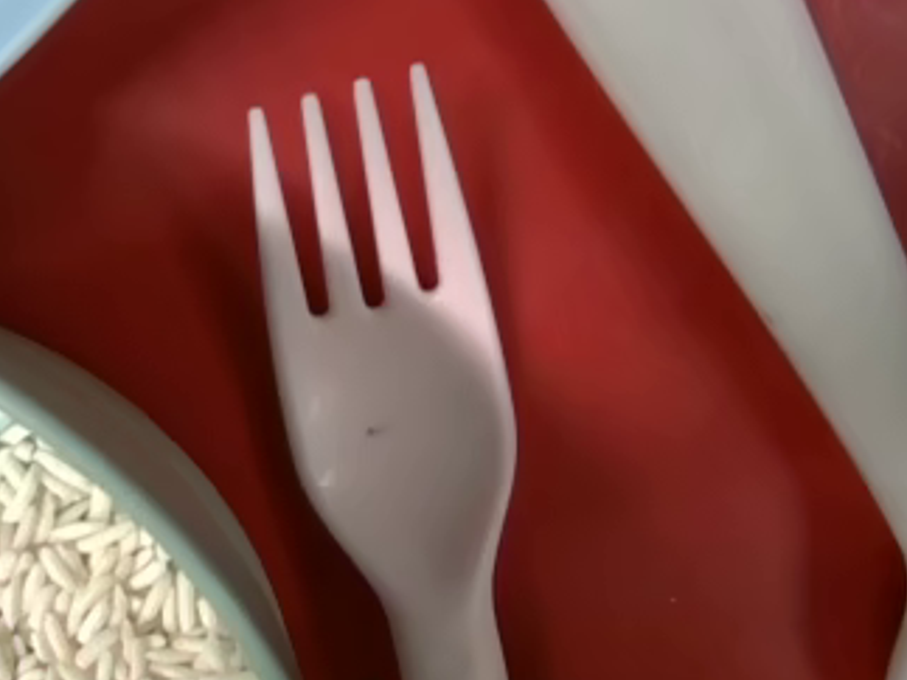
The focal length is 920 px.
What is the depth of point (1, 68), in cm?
8.1
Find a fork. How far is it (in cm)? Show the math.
Position in the image: (394, 383)
Opposite edges: (327, 524), (508, 484)
Size in the image = √((508 − 327)² + (524 − 484)²) = 185 px
Physical size ≈ 2.1 cm
Depth = focal length × physical size / size in the image = 920 × 2.1 / 185 = 10.4 cm
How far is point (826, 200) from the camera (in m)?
0.093
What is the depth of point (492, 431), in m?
0.102
